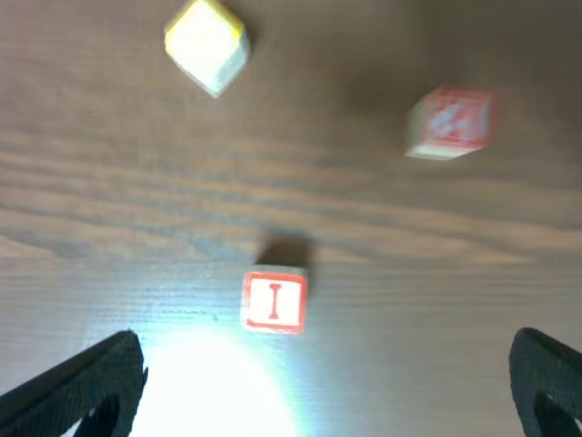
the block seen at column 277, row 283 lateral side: left
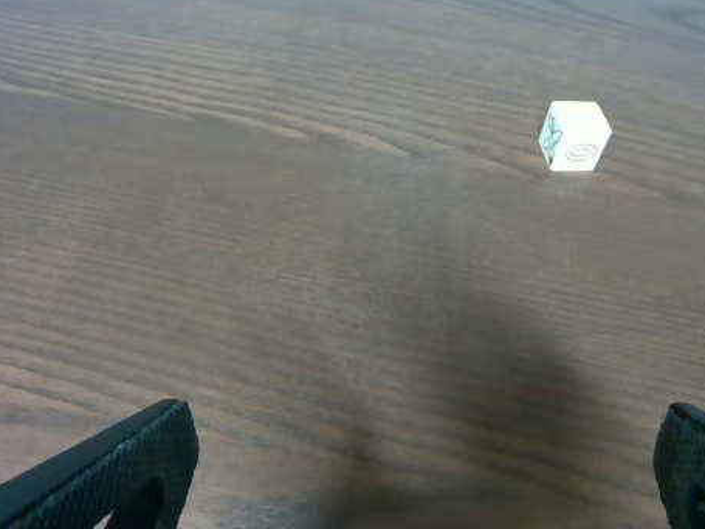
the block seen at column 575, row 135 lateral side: right
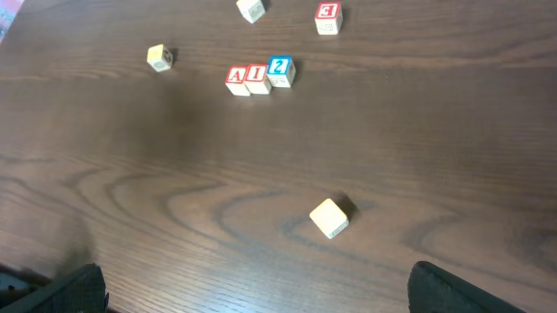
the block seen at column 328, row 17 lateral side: right
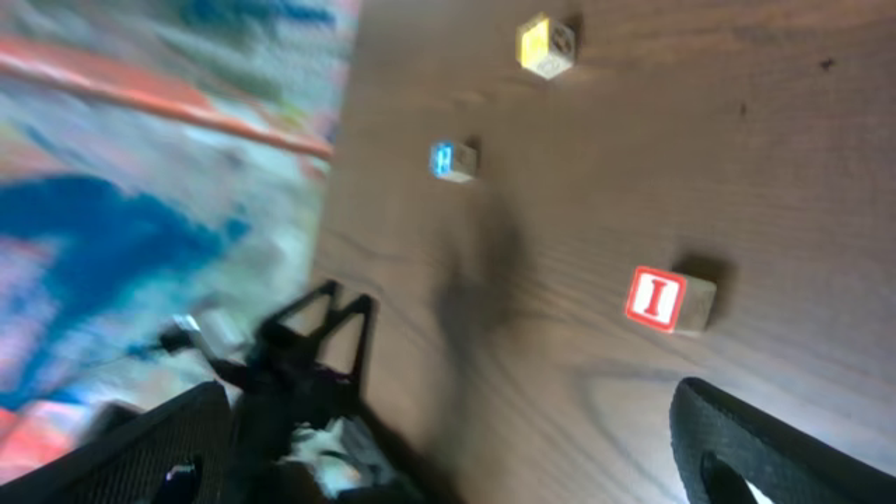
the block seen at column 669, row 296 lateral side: right
